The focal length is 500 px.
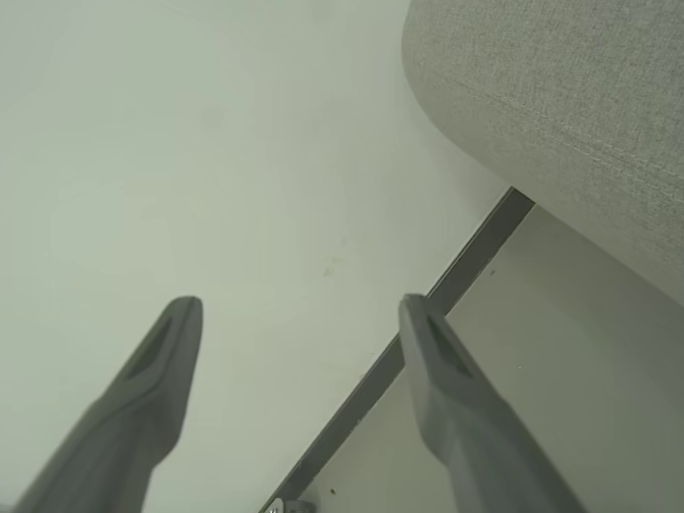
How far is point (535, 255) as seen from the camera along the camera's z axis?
68.0 cm

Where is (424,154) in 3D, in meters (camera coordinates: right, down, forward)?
(0.104, -0.127, 0.639)

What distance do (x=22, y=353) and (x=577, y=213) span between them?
70.2 cm

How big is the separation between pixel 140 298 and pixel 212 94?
286 mm

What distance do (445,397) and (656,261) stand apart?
0.198 metres

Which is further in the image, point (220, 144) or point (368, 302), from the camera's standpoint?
point (368, 302)

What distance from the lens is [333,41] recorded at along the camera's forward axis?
0.551 m

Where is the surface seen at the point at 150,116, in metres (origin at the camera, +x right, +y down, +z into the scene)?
(-0.208, -0.152, 0.548)

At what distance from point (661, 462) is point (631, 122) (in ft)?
1.266

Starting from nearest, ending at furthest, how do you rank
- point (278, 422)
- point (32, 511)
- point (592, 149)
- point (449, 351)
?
point (32, 511)
point (449, 351)
point (592, 149)
point (278, 422)

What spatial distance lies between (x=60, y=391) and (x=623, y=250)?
0.742 meters

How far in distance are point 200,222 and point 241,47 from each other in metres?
0.208

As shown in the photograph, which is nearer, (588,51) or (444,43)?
(588,51)

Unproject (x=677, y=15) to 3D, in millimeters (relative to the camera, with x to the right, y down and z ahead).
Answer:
(130, -93, 200)

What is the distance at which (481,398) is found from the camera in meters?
0.084

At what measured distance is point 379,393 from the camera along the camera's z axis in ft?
2.745

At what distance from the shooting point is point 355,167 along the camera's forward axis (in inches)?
24.77

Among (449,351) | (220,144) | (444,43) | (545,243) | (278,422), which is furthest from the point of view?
(278,422)

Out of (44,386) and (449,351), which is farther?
(44,386)

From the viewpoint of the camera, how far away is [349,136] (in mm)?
607

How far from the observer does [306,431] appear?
85.4cm

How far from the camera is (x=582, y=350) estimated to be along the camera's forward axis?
1.866 ft

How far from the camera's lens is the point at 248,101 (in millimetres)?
562
